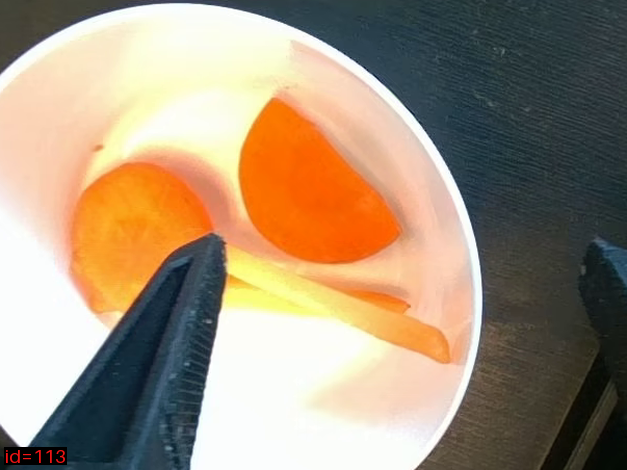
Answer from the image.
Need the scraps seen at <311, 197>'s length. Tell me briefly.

44 millimeters.

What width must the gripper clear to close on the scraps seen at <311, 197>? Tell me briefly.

Best guess: 31 millimeters.

